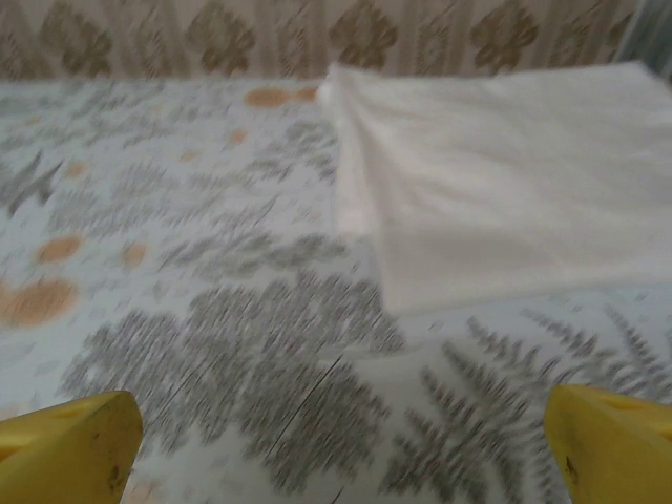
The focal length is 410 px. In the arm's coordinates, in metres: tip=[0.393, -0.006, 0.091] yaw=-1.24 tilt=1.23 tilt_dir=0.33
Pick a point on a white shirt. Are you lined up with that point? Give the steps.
White shirt: at (494, 179)
Going straight down, the gripper lands at: (343, 501)
Error right in the image ≈ 0.100 m
Error up in the image ≈ 0.176 m
Image right, in the arm's axes = (cos(yaw), sin(yaw)) = (cos(-1.24), sin(-1.24)) = (0.325, -0.946)
Image up, in the arm's axes = (-sin(yaw), cos(yaw)) = (0.946, 0.325)
Move = error right × image right + error up × image up = 0.100 × (0.325, -0.946) + 0.176 × (0.946, 0.325) = (0.199, -0.037) m
New position = tip + move = (0.393, -0.006) + (0.199, -0.037) = (0.592, -0.043) m
Distance to move = √(0.199² + (-0.037)²) = 0.202 m
Lined up (within 0.02 m)? 0.202 ≥ 0.02, so no
